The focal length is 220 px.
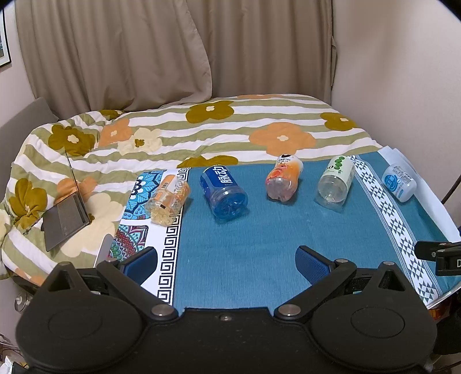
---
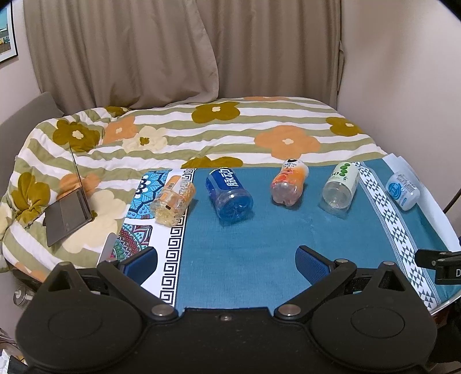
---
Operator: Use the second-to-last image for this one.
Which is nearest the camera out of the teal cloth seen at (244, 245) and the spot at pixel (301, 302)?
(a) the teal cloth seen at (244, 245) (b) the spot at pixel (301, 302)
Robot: (b) the spot at pixel (301, 302)
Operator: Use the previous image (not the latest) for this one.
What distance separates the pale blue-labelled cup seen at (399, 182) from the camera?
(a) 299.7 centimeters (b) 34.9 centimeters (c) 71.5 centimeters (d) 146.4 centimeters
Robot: (b) 34.9 centimeters
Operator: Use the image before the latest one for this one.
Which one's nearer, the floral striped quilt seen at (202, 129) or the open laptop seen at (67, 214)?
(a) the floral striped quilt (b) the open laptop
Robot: (b) the open laptop
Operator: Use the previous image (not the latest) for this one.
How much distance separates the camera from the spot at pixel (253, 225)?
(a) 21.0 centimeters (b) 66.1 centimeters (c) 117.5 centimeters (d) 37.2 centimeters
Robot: (d) 37.2 centimeters
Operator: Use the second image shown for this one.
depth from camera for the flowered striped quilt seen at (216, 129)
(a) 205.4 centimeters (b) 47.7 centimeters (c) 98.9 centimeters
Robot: (c) 98.9 centimeters
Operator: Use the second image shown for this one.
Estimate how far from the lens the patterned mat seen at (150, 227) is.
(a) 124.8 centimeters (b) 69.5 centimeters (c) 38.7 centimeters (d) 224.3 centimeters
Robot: (c) 38.7 centimeters
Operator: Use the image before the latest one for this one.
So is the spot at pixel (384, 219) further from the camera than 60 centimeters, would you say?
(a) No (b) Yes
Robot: (a) No
